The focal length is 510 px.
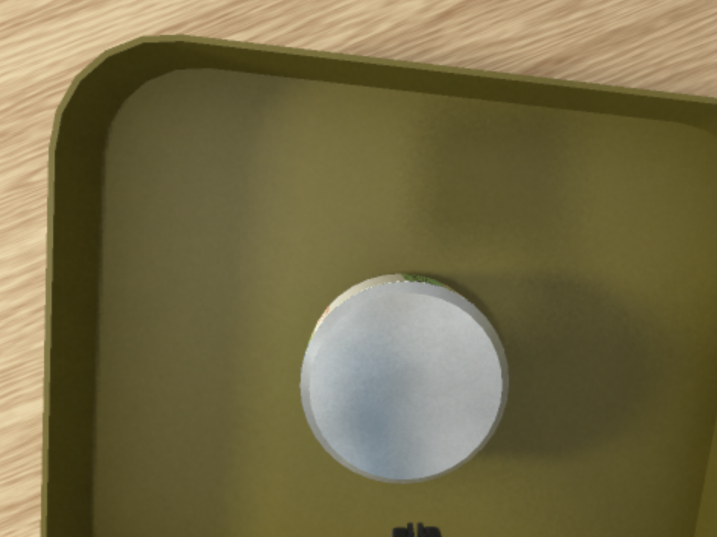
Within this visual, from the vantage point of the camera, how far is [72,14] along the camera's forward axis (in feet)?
0.724

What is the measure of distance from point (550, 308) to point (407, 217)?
0.079 metres

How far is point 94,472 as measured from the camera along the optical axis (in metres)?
0.239

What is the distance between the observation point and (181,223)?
0.227m

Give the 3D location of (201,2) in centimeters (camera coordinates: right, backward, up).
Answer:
(-6.6, -22.0, 11.3)

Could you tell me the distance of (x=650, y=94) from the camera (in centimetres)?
18.9

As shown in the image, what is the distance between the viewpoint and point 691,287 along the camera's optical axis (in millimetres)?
231

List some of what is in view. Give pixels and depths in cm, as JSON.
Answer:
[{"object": "tray", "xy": [473, 191], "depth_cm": 22.6}, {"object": "can", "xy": [403, 379], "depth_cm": 19.9}]

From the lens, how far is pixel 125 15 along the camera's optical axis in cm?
22.1

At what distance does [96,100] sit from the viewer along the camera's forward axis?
20.4cm

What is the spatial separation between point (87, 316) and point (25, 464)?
83mm

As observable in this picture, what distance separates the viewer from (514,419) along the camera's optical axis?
0.237 metres

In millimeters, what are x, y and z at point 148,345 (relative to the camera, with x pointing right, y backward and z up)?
(-95, -233, -35)
